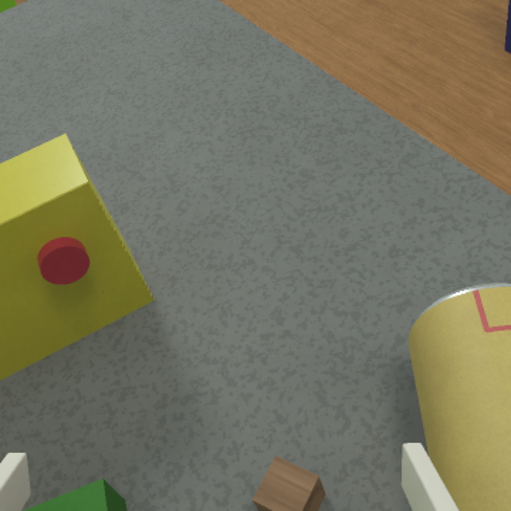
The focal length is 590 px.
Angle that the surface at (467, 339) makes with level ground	23°
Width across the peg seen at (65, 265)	2.0 centimeters
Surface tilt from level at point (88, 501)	0°
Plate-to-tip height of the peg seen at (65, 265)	0.7 centimeters
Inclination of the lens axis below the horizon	46°
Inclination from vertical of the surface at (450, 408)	44°
